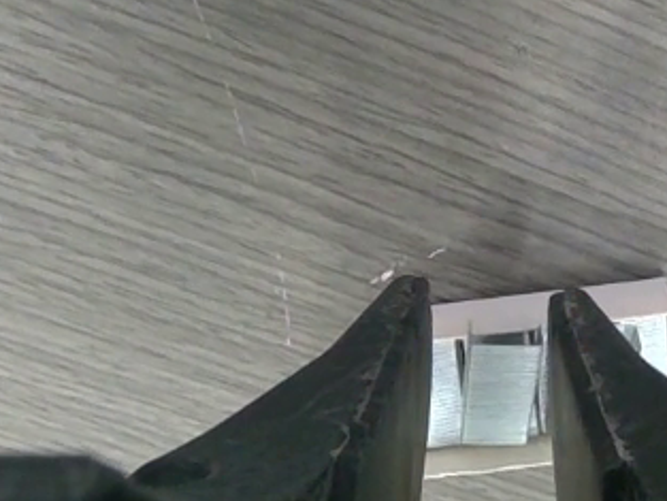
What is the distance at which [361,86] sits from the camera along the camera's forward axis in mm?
159

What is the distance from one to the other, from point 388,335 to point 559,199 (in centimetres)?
6.0

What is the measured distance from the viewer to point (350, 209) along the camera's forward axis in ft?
0.555

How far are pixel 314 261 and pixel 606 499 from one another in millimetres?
106

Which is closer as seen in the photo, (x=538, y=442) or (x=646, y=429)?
(x=646, y=429)

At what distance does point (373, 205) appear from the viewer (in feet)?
0.552

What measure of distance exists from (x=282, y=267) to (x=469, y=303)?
0.116 ft

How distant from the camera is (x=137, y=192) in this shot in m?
0.173

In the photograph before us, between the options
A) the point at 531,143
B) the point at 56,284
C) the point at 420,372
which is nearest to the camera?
the point at 420,372

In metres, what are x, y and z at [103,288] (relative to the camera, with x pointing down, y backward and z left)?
(0.007, -0.182, 0.041)

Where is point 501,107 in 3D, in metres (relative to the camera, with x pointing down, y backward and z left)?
(-0.025, -0.157, -0.029)

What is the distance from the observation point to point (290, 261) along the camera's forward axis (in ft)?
0.574

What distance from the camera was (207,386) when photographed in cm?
18.9

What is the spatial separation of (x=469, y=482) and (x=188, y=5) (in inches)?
4.27

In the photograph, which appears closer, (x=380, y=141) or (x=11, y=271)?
(x=380, y=141)

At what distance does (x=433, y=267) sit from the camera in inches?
6.77

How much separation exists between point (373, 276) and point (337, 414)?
8.3 centimetres

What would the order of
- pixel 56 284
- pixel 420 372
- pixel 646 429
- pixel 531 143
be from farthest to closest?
pixel 56 284 → pixel 531 143 → pixel 420 372 → pixel 646 429

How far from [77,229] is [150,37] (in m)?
0.039

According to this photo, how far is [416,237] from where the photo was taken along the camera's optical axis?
0.557 feet

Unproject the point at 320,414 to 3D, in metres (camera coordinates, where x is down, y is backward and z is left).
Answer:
(0.016, -0.093, 0.001)

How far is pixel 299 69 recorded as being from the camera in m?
0.160

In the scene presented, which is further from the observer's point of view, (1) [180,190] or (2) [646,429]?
(1) [180,190]
